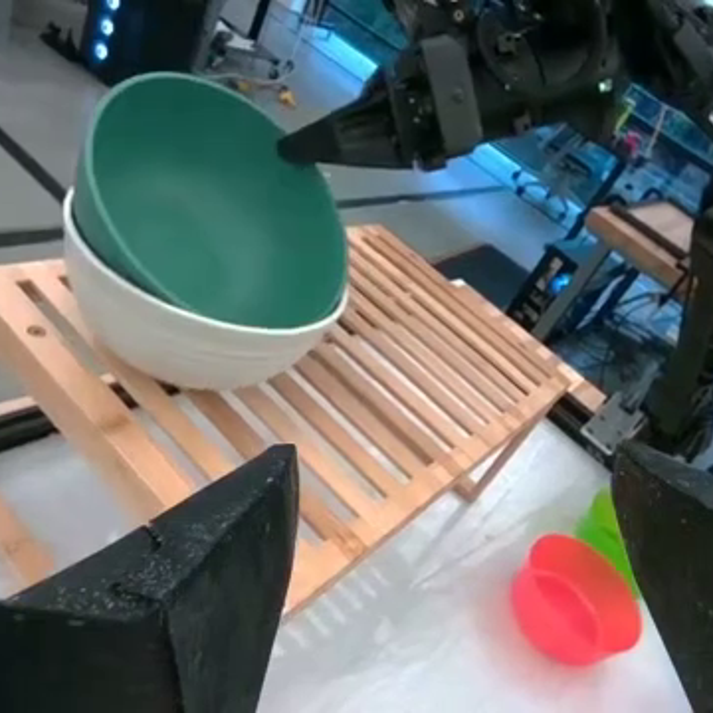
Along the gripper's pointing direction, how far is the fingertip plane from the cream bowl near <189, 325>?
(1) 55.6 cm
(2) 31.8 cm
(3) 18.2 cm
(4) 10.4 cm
(3)
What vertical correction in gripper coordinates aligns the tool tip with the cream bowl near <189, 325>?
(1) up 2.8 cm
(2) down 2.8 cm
(2)
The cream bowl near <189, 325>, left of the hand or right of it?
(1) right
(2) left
(2)
